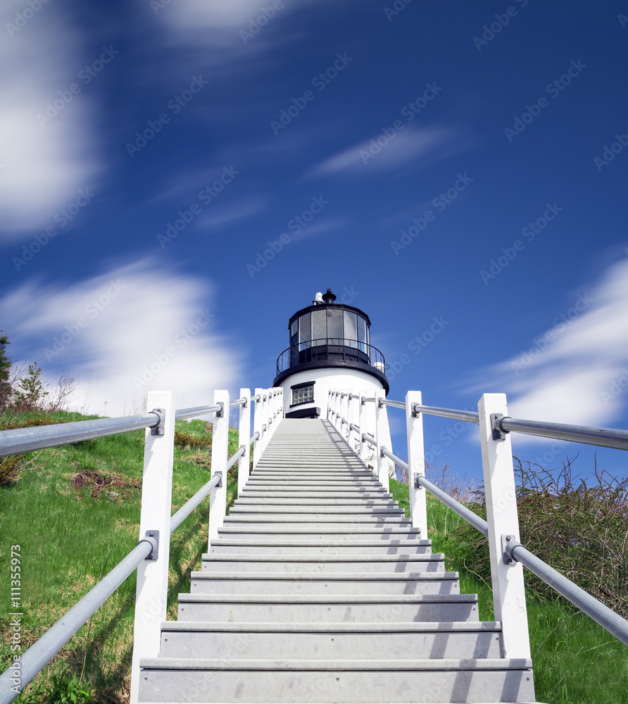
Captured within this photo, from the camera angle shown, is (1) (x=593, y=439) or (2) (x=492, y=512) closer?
(1) (x=593, y=439)

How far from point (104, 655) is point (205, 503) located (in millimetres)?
3097

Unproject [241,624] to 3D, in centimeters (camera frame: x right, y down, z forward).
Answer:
(-36, 137, 261)

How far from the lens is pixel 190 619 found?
9.46 ft

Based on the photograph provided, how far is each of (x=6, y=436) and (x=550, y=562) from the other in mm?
4214

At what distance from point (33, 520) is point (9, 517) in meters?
0.19

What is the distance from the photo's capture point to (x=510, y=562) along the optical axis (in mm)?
2344

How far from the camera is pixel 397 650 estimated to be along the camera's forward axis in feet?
8.48

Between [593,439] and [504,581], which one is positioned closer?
[593,439]

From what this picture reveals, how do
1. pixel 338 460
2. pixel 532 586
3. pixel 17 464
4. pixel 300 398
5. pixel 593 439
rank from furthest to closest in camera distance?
1. pixel 300 398
2. pixel 338 460
3. pixel 17 464
4. pixel 532 586
5. pixel 593 439

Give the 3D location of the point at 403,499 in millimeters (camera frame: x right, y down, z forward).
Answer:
(1440, 2385, 8367)

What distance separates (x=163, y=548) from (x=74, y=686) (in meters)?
0.81

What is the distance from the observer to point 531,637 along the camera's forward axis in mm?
3301

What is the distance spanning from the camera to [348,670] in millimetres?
2322

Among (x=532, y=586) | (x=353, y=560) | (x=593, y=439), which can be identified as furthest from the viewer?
(x=532, y=586)

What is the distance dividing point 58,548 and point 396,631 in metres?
2.65

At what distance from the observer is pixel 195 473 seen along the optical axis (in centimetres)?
698

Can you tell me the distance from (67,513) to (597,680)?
4138mm

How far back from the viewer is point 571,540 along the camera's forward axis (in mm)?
4148

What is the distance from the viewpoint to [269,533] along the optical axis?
4023 mm

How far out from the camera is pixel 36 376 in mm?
10359

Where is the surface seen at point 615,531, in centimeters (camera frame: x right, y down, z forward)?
(228, 135, 391)

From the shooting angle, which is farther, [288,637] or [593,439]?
[288,637]
